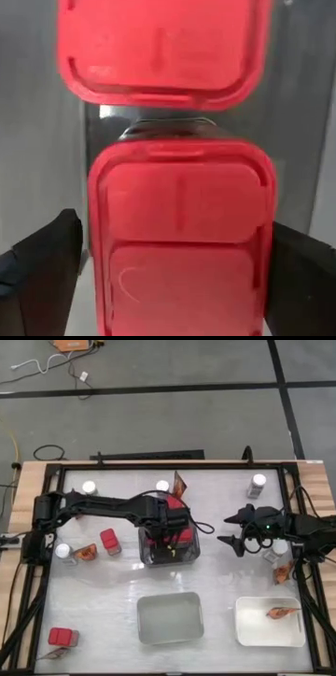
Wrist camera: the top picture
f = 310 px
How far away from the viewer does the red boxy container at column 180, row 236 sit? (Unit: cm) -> About 7.8cm
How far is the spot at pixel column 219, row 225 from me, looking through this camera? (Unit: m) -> About 0.078m
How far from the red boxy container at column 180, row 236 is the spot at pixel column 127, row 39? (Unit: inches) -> About 1.9in
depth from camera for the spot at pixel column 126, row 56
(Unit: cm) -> About 6.9cm
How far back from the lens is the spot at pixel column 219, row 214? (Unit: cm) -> About 7.7cm
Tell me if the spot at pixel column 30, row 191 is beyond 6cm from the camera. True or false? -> True
